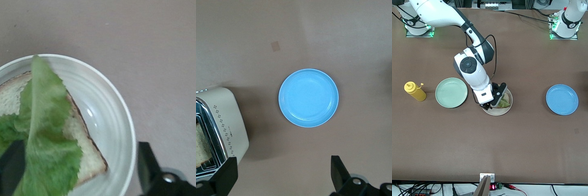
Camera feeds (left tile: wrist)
- Is the limp lettuce leaf located at (46, 119) further left than the gripper is?
1: Yes
2: No
- 1
- Ignoring left-right and up-down, how far ahead of the fingers along the gripper's pointing direction is the limp lettuce leaf located at (46, 119)?
1: 7.9 centimeters
2: 16.6 centimeters
3: 24.1 centimeters
4: 11.5 centimeters
- 1
